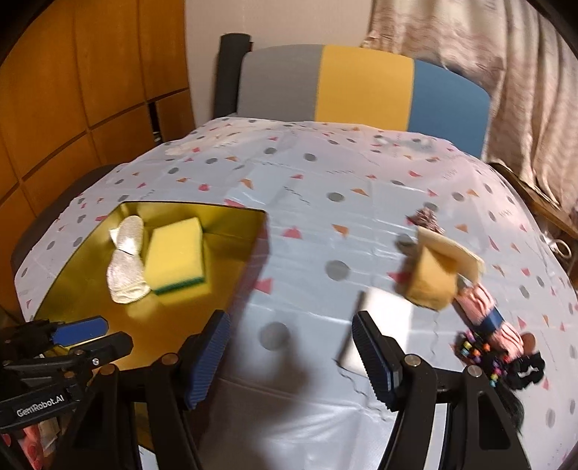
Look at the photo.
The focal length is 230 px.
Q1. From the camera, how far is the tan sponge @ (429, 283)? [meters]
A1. About 0.223 meters.

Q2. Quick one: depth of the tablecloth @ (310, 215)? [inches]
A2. About 14.1 inches.

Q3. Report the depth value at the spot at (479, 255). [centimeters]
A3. About 30.3 centimeters.

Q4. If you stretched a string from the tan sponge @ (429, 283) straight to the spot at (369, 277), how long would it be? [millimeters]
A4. About 79 millimeters.

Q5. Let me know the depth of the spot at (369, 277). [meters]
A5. About 0.273 meters.

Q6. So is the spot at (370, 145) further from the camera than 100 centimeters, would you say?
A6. No.

